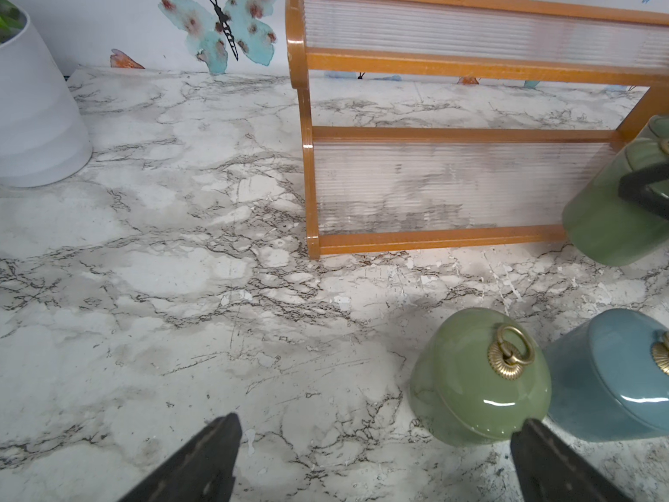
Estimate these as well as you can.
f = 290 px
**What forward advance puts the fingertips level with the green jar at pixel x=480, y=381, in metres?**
0.056 m

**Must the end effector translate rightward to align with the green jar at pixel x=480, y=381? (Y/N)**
Y

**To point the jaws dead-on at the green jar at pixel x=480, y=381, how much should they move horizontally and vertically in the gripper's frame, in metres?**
Right: 0.060 m; down: 0.041 m

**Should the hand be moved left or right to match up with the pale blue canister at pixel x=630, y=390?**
Right

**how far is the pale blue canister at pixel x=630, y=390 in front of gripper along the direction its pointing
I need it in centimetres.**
6.2 cm

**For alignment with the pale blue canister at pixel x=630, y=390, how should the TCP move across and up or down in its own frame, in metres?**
Right: 0.155 m; down: 0.055 m

